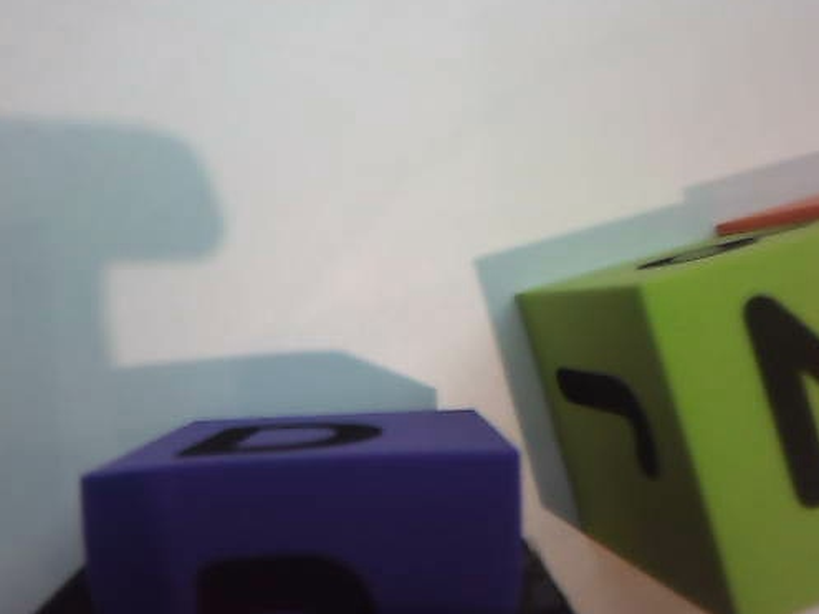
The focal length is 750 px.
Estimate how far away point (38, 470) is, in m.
0.135
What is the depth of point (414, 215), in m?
0.154
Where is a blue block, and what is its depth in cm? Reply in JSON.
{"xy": [351, 525], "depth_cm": 7.6}
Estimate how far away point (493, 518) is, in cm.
7.8
